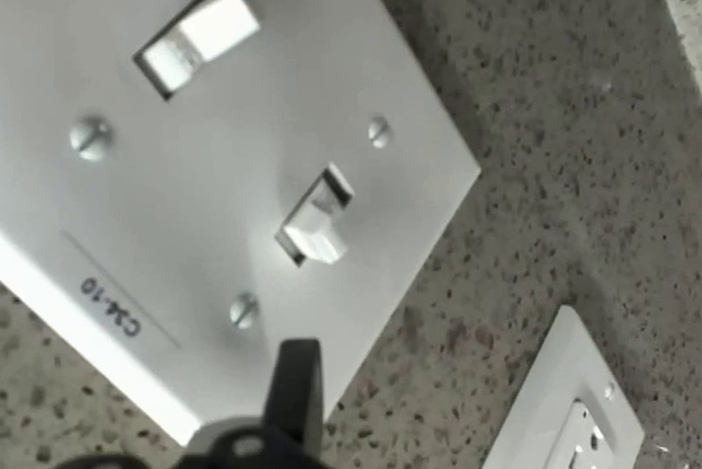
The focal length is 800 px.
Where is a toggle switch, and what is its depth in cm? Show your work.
Location: (216, 22)
Edges: (148, 75), (246, 0)
Apparent span = sqrt((246 - 148)^2 + (75 - 0)^2) = 123 px
Real span ≈ 2.4 cm
Depth = focal length * real span / apparent span = 800 * 2.4 / 123 = 15.6 cm
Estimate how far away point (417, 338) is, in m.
0.21
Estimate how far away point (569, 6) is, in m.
0.28
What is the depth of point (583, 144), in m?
0.28
